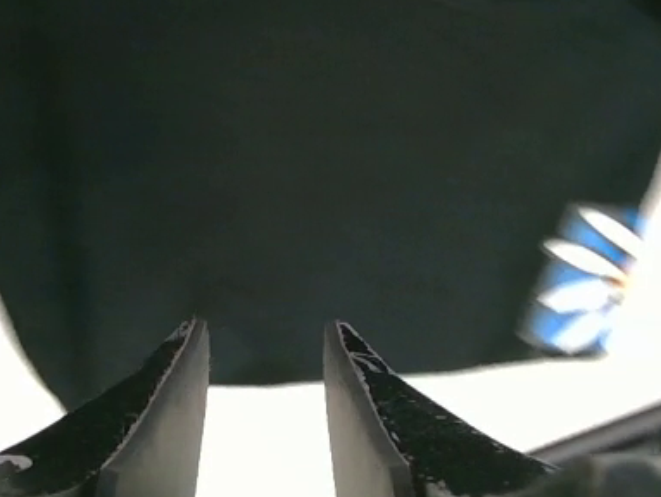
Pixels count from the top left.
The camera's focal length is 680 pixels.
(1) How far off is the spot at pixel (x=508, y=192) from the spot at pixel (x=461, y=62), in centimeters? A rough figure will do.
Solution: Straight line: 6cm.
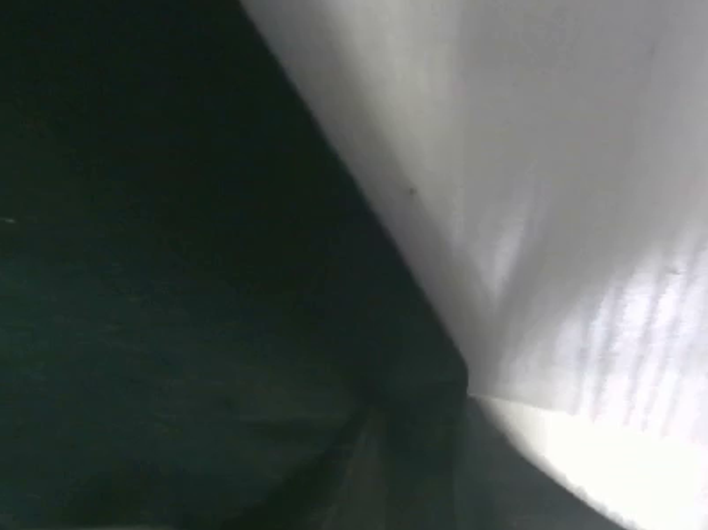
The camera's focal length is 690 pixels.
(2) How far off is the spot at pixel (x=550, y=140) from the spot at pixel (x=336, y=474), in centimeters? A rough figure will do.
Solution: Straight line: 6cm.
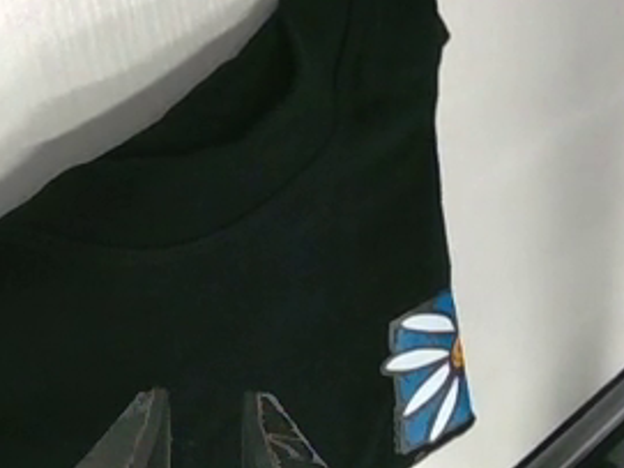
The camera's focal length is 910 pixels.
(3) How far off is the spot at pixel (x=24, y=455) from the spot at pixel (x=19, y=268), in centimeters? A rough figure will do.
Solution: Straight line: 5cm.
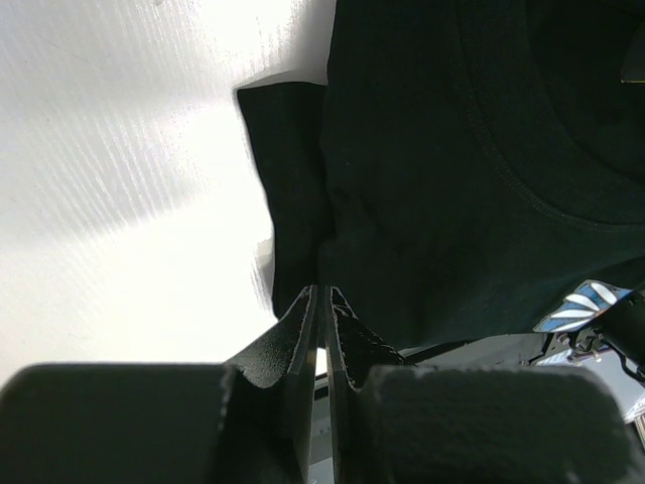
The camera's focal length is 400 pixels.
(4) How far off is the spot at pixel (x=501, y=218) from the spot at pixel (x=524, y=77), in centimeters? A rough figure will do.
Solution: Straight line: 6cm.
